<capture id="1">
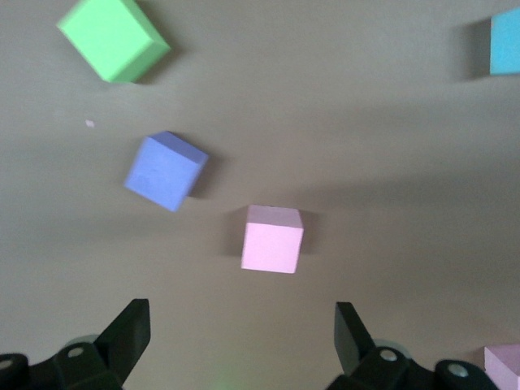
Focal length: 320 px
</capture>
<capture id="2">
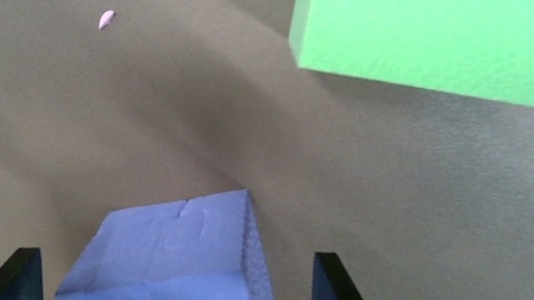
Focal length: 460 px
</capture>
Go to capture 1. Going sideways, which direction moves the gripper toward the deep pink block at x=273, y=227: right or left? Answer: Right
